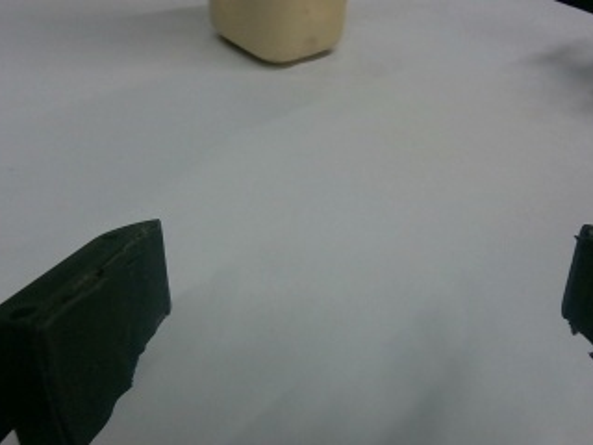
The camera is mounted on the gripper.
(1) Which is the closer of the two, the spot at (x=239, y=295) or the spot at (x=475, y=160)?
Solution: The spot at (x=239, y=295)
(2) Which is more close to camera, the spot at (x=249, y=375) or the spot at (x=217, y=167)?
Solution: The spot at (x=249, y=375)
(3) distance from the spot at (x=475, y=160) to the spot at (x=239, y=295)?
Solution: About 6.6 inches
